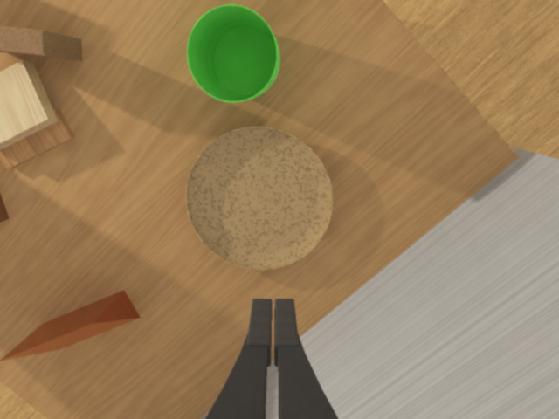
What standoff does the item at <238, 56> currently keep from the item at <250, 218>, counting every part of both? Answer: Approximately 3.2cm.
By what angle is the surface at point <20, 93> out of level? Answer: Approximately 11°.
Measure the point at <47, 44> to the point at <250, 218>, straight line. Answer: Approximately 28.7cm.
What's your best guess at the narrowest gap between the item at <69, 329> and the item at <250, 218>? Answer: Approximately 14.4cm.
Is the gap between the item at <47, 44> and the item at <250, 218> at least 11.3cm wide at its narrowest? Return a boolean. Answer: True
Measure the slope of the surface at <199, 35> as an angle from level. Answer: Approximately 89°.
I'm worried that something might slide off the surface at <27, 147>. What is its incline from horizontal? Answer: Approximately 0°.
